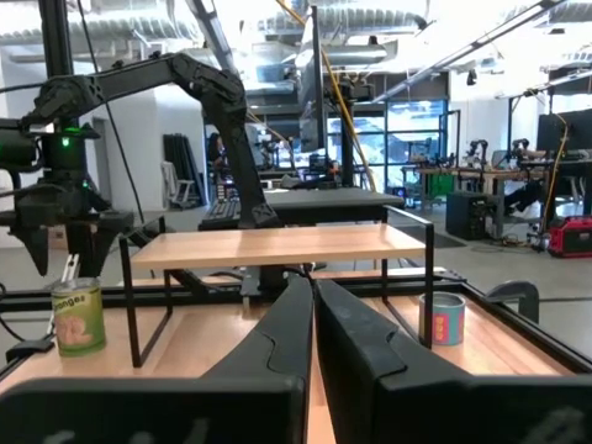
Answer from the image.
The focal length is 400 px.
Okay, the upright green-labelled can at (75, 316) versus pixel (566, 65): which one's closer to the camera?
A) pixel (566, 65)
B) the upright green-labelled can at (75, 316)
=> B
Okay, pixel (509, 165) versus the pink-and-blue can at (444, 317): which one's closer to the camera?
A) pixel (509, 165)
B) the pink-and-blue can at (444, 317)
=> B
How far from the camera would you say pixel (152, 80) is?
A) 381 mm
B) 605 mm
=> B
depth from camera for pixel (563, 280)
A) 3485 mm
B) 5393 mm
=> A
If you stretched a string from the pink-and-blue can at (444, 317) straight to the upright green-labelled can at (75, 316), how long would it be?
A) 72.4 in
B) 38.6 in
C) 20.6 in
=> C
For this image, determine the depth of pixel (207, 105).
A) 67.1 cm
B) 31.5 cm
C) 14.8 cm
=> A
